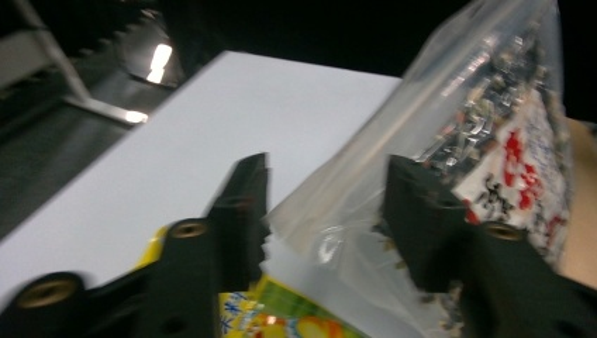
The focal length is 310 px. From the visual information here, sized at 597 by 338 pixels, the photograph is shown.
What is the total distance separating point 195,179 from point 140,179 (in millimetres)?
66

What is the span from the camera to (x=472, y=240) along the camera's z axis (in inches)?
2.71

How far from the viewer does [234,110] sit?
0.44 metres

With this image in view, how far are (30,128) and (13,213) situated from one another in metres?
0.58

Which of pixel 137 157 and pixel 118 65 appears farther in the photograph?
pixel 118 65

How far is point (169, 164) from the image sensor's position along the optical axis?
0.37 meters

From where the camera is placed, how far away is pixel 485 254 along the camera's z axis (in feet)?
0.20

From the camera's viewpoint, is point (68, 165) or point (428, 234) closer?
point (428, 234)

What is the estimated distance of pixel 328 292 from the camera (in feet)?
0.84

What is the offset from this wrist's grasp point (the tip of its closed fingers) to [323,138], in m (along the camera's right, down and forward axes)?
(0.021, -0.046, 0.273)

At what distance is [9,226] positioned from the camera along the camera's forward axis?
3.671 feet

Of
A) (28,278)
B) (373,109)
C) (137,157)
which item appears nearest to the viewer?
(28,278)

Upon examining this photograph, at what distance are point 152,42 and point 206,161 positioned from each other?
6.802 ft

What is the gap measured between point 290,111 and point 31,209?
1285 millimetres

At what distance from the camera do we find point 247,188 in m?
0.09

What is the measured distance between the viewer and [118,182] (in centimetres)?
35.2

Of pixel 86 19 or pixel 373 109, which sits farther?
pixel 86 19

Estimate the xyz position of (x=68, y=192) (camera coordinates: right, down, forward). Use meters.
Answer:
(-0.262, 0.026, 0.345)

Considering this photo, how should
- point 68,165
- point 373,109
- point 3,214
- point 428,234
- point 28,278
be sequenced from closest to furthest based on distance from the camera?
point 428,234, point 28,278, point 373,109, point 3,214, point 68,165

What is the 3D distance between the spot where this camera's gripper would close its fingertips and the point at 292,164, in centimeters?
24.7

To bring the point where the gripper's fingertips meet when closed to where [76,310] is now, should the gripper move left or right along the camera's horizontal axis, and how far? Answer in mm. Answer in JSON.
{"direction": "left", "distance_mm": 49}

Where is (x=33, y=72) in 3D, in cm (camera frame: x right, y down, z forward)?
(-119.7, -43.7, 136.8)

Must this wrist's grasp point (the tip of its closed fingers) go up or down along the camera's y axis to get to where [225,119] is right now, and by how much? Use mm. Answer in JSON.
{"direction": "up", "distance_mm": 77}

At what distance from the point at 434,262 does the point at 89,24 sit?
8.106 feet

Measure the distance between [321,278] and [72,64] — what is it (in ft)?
7.68

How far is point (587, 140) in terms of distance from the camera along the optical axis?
39.1cm

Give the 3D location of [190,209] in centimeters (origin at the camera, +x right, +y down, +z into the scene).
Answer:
(-11.3, 4.2, 32.1)
